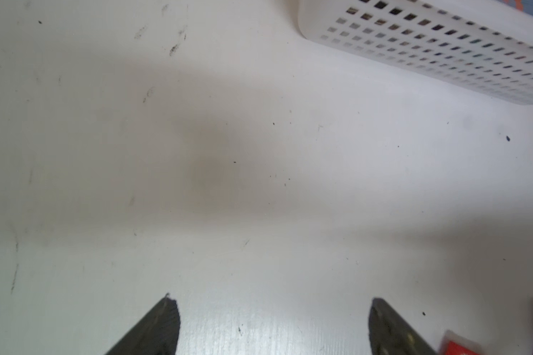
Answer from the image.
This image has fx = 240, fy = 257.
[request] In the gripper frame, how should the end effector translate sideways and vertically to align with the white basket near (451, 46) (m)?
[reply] Right 0.124 m; up 0.087 m.
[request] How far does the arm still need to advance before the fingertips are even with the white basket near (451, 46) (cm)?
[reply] 12.4 cm.
